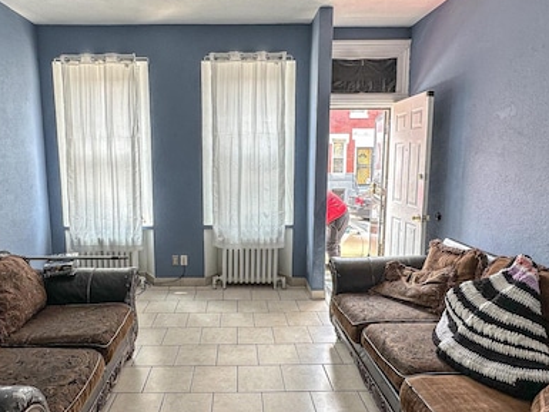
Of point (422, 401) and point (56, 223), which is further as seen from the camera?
point (56, 223)

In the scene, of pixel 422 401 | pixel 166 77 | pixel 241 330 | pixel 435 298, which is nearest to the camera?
pixel 422 401

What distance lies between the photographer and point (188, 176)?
13.1 feet

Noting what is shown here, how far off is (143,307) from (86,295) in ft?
3.63

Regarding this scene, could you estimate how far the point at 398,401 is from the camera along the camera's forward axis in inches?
74.1

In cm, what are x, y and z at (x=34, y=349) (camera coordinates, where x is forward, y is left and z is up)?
(188, 126, -75)

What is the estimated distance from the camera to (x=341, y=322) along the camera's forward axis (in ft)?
9.00

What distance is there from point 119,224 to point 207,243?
3.14 feet

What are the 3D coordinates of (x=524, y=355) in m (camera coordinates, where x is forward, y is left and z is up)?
(1.75, -1.05, -0.64)

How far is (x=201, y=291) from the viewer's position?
4001 mm

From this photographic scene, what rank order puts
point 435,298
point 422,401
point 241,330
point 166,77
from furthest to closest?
point 166,77
point 241,330
point 435,298
point 422,401

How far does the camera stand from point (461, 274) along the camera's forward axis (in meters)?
2.52

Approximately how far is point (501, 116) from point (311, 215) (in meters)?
1.74

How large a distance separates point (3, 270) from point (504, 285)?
9.04 feet

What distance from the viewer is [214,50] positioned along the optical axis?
3874 mm

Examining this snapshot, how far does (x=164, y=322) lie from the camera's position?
3.24 meters

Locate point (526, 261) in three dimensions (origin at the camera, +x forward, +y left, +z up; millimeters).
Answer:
(2078, -1260, -282)

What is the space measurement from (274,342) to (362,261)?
3.01 ft

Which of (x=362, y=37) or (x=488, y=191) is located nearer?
(x=488, y=191)

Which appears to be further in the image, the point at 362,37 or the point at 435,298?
the point at 362,37

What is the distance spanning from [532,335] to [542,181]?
1.00 m

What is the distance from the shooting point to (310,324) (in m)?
3.31

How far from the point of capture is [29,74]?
139 inches
